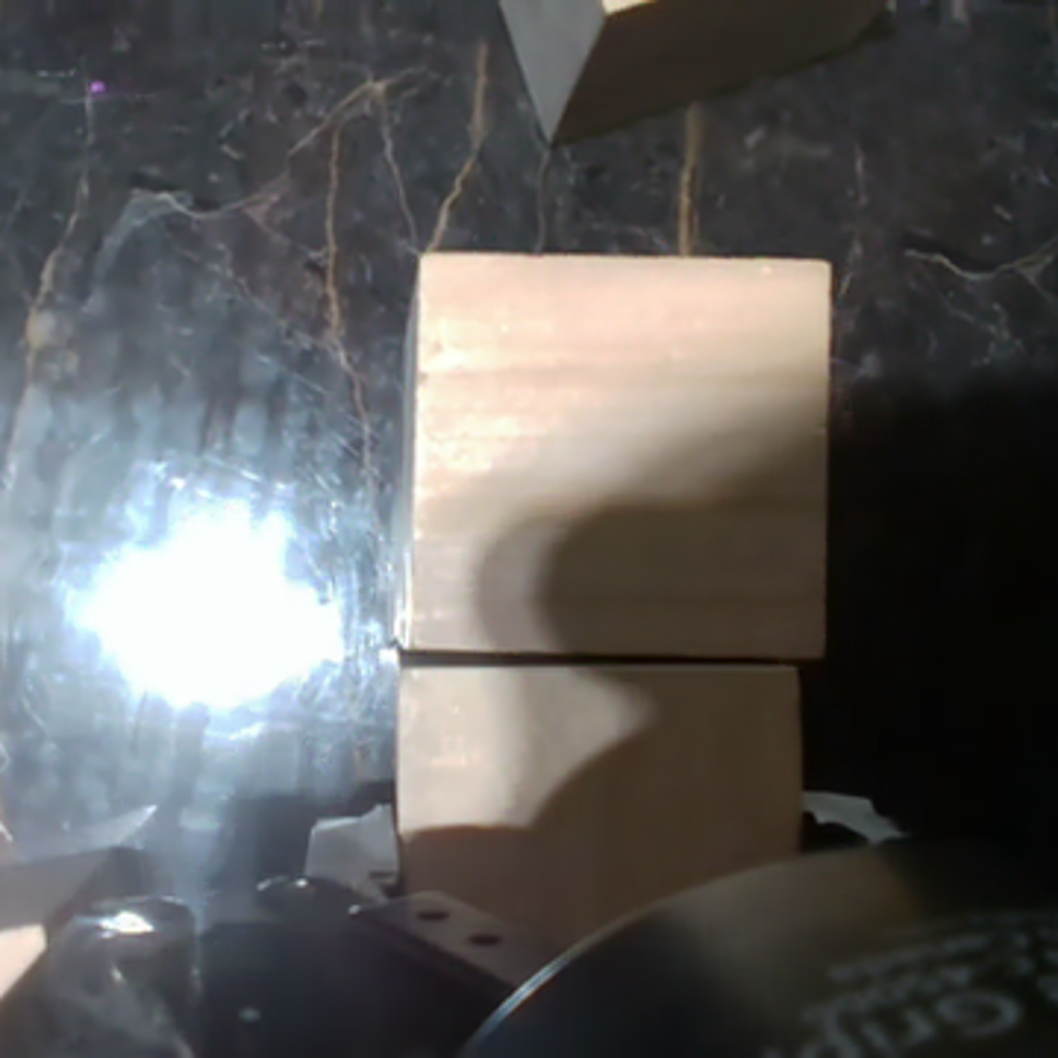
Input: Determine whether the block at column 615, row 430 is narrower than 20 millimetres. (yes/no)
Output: No
